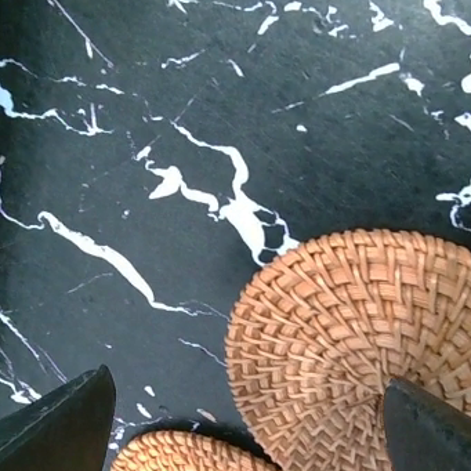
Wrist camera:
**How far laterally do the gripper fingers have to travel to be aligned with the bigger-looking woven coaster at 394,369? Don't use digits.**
four centimetres right

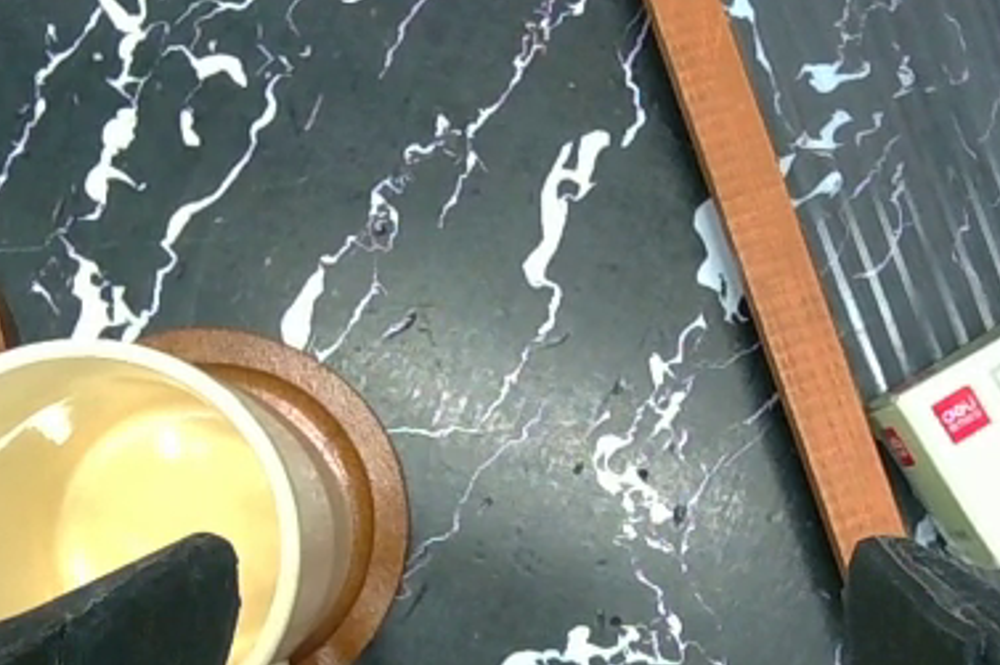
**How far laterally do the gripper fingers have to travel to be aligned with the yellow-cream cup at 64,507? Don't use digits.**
thirteen centimetres left

